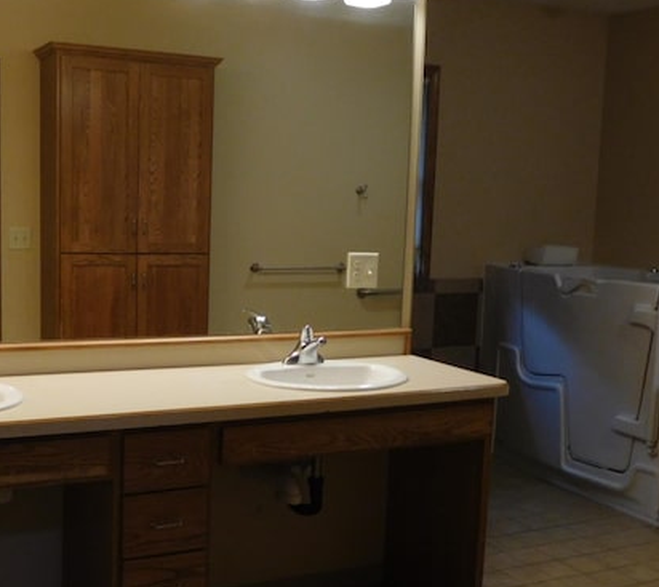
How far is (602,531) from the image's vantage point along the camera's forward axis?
355cm

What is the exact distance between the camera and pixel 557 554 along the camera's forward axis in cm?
331

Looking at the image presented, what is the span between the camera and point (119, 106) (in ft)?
8.10

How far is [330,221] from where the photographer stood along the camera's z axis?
9.28 feet

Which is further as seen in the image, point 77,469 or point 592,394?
point 592,394

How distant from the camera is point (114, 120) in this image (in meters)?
2.47

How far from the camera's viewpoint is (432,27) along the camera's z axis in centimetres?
434

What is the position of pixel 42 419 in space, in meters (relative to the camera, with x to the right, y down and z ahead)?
(-0.59, 0.26, 1.91)

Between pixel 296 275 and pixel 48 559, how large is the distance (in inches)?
41.4

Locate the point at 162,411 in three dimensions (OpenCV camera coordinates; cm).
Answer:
(-37, 26, 203)

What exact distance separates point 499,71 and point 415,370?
7.64ft

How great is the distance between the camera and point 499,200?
4.59 meters

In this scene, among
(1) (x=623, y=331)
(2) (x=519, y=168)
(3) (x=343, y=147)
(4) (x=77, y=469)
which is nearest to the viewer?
(4) (x=77, y=469)

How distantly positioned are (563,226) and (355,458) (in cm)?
237

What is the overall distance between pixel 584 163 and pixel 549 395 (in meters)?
1.36

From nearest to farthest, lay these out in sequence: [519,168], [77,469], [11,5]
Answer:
[77,469], [11,5], [519,168]

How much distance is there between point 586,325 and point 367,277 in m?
1.43

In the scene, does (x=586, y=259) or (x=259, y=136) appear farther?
(x=586, y=259)

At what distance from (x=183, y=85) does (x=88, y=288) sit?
2.00 feet

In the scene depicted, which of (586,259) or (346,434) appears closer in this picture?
(346,434)

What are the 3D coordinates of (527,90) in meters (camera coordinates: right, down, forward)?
(0.98, -1.00, 4.60)

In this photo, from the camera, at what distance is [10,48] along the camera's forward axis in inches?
92.0

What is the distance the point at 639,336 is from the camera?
3632 mm
